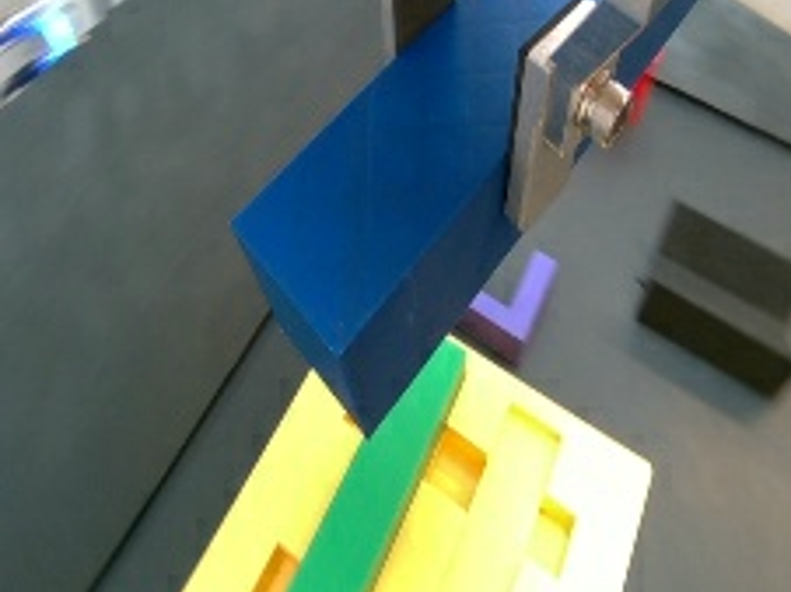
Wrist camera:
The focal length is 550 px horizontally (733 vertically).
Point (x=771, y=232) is 0 centimetres above the table.
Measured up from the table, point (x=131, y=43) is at 15 centimetres.
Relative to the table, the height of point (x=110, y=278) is 9 centimetres.
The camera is 41 centimetres above the table.
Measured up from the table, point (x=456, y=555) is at 5 centimetres.
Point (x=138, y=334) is 6 centimetres above the table.
